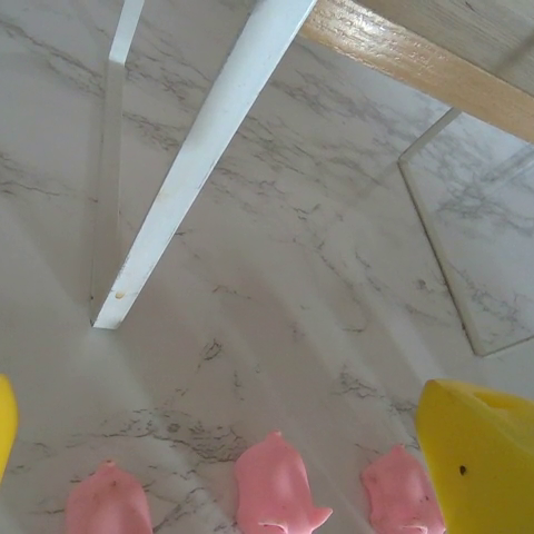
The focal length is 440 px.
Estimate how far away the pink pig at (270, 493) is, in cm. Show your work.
True size ≈ 3.3 cm
Opposite edges: (237, 513), (305, 474)
Size in pixels = √((305 − 237)² + (513 − 474)²) = 78 px
Depth = focal length × true size / size in pixels = 440 × 3.3 / 78 = 18.6 cm
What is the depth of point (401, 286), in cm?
32.3
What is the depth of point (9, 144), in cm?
23.2
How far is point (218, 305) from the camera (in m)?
0.24
